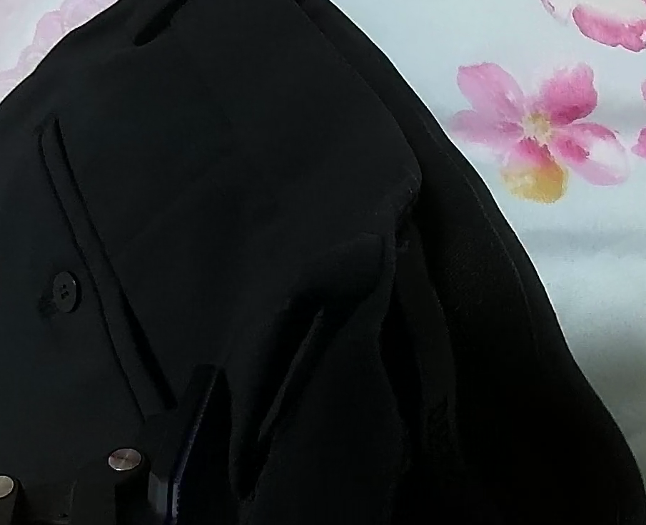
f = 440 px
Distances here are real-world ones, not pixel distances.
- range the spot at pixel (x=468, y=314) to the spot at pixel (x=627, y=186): 6.1 centimetres.
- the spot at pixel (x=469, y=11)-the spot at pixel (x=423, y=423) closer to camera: The spot at pixel (x=423, y=423).
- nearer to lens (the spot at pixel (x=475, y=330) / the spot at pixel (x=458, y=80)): The spot at pixel (x=475, y=330).
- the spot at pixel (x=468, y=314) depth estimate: 9.4 centimetres.
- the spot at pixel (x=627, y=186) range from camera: 9.9 centimetres.
